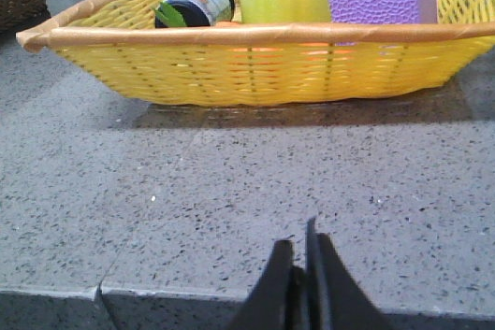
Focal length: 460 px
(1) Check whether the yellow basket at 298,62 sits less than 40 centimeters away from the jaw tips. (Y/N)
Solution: Y.
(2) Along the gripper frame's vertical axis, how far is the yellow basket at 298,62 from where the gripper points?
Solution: 2.4 centimeters up.
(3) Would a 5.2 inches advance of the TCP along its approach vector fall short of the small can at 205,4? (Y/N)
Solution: Y.
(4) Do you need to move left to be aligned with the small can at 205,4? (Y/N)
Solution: Y.
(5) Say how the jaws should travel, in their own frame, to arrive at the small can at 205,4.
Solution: 7.7 centimeters left / 4.8 centimeters up / 29.1 centimeters forward.
